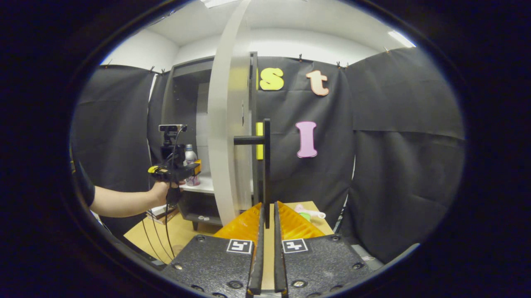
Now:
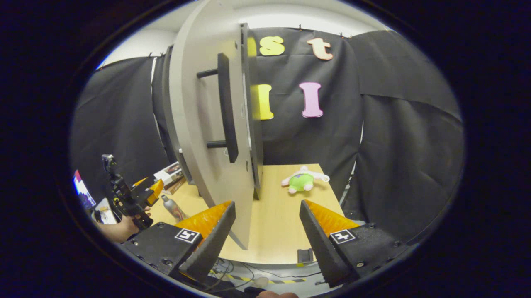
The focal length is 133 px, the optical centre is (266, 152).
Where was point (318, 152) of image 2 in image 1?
[312, 190]
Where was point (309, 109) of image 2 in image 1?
[304, 150]
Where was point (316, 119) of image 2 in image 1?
[310, 159]
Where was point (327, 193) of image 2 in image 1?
[323, 227]
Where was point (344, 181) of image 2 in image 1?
[337, 213]
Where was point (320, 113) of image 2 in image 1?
[314, 153]
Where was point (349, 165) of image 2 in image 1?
[341, 199]
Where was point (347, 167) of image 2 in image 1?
[340, 201]
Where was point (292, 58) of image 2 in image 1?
[290, 95]
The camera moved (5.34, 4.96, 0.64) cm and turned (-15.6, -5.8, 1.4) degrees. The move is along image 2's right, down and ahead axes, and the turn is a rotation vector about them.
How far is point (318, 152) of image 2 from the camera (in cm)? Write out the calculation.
Match in image 1: (312, 190)
Lens distortion: too large to triangulate
Depth by eye ≈ 83.6 cm
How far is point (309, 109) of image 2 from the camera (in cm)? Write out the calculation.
Match in image 1: (304, 150)
Lens distortion: too large to triangulate
Depth by eye ≈ 73.3 cm
